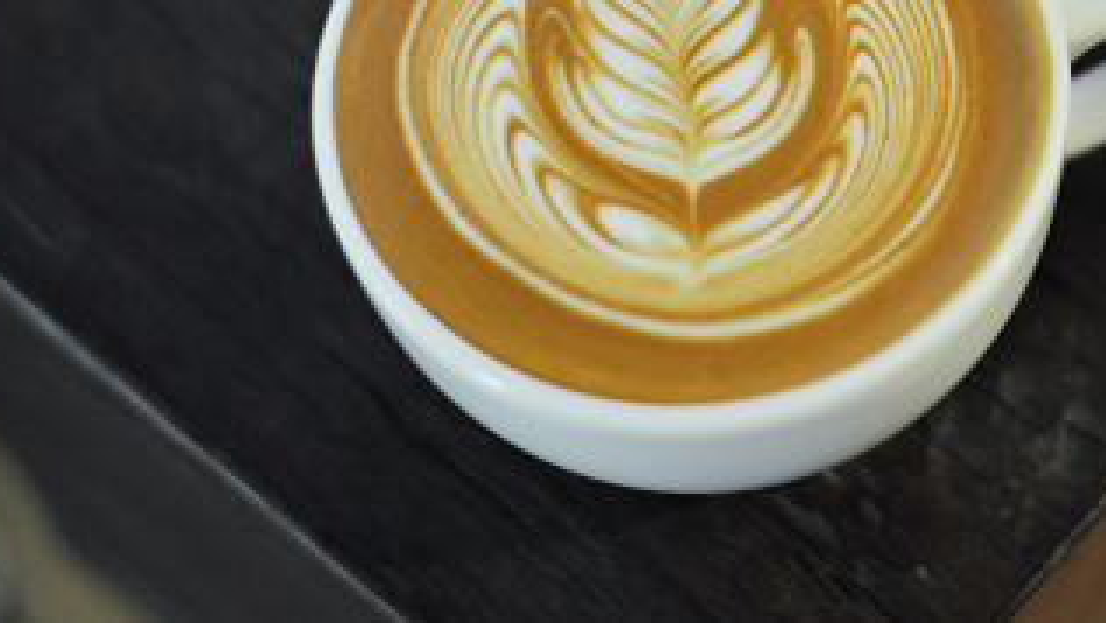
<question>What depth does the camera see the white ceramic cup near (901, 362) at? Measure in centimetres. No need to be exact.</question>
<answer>That's 51 centimetres.</answer>
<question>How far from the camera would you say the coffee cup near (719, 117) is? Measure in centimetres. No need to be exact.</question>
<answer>That's 54 centimetres.</answer>
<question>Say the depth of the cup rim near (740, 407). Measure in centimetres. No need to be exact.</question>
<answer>The depth is 51 centimetres.</answer>
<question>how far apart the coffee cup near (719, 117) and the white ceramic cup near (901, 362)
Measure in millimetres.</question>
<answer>My estimate is 50 millimetres.</answer>
